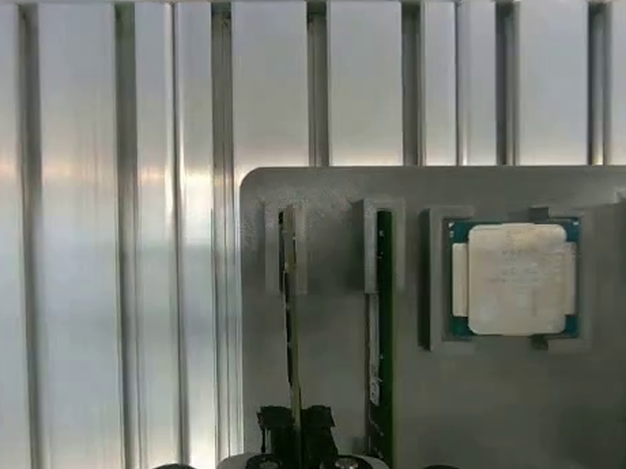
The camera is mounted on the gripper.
pixel x=119, y=36 camera range	0.22 m.
pixel x=100, y=381 camera range	0.21 m.
pixel x=169, y=207 camera range	0.22 m.
pixel x=236, y=310 camera range	0.22 m.
pixel x=218, y=282 camera range	0.22 m.
pixel x=553, y=428 camera range	0.23 m.
